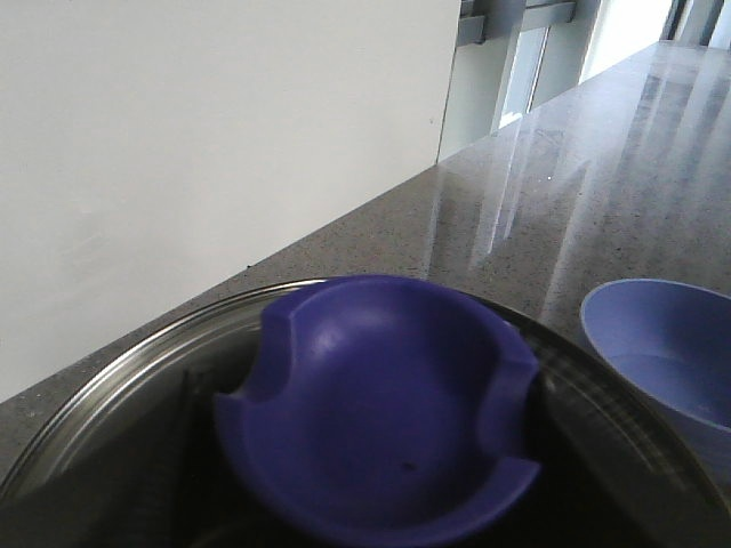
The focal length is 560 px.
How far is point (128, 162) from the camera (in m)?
0.346
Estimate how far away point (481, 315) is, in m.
0.108
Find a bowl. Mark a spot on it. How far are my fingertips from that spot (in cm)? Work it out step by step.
Where the fingertips would meet: at (364, 411), depth ~ 11.6 cm
Bowl: at (371, 427), depth ~ 10.0 cm
Forward = object depth - fingertip depth = 10.0 - 11.6 = -1.6 cm
Right of the fingertips ~ 0.1 cm
Down from the fingertips ~ -0.2 cm
Straight-line distance = sqrt(forward**2 + right**2 + down**2) = sqrt((-1.6)**2 + 0.1**2 + (-0.2)**2) = 1.6 cm
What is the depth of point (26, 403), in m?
0.335
